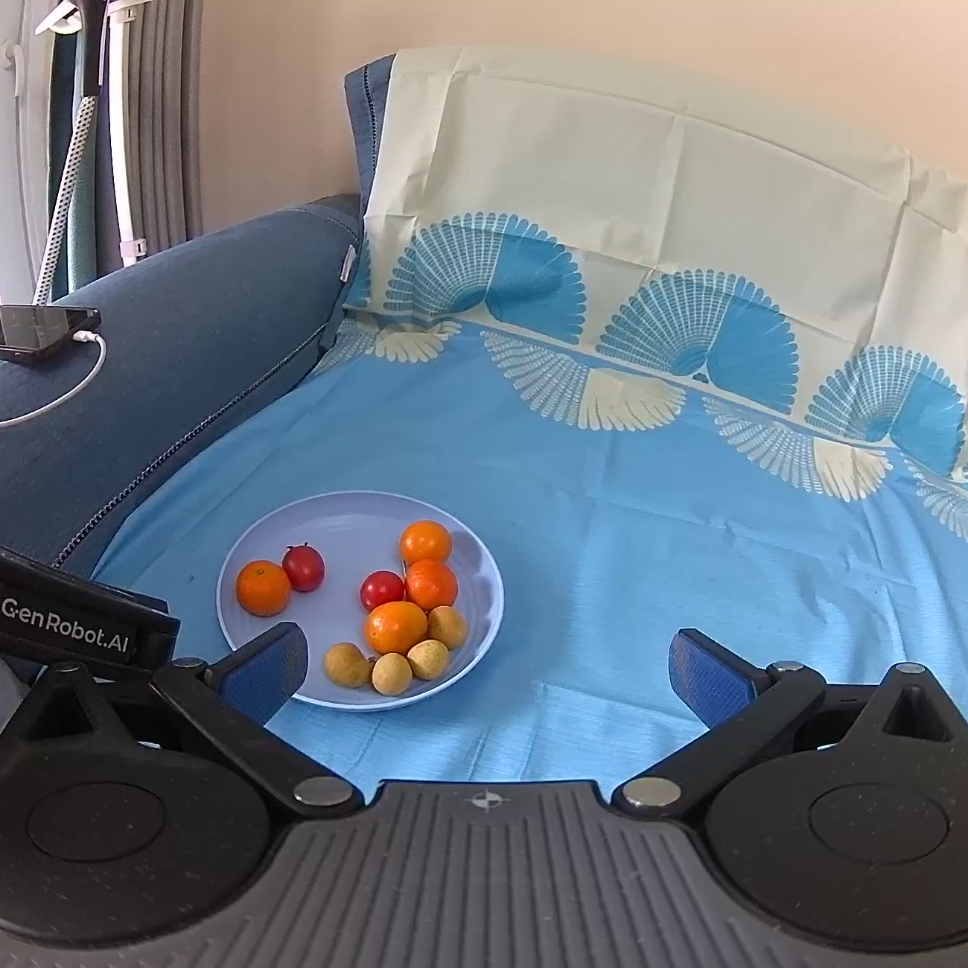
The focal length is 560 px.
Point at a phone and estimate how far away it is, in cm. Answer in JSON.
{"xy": [23, 332], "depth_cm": 30.6}
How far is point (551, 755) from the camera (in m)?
0.306
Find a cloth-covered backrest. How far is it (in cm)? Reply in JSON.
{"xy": [645, 224], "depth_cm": 60.6}
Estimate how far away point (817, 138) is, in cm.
49.9
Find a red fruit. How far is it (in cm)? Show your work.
Location: (304, 567)
Endpoints: (294, 546), (315, 590)
Size in pixels = sqrt((315 - 294)**2 + (590 - 546)**2) = 49 px
Real size ~ 3.4 cm
Depth = focal length * real size / size in pixels = 560 * 3.4 / 49 = 38.9 cm
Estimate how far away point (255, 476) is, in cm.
47.0
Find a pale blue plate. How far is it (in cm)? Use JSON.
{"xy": [339, 514], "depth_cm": 42.7}
